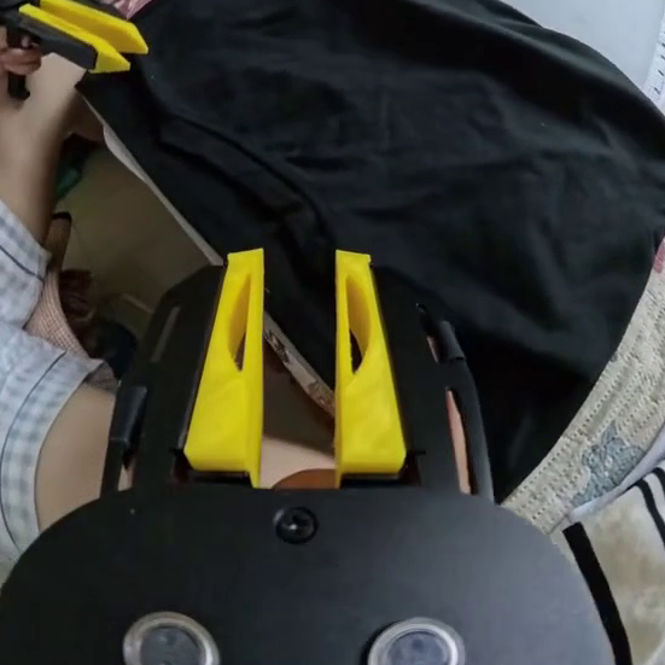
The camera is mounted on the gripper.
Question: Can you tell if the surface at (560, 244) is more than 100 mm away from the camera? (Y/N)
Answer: Y.

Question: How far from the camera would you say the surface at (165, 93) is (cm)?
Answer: Approximately 23.6 cm.

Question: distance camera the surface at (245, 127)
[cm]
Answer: It's roughly 23.6 cm from the lens.

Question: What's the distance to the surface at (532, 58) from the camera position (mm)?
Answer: Around 216 mm.

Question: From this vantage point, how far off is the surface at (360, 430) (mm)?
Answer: It's about 70 mm away.

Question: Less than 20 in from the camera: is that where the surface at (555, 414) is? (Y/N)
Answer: Y.

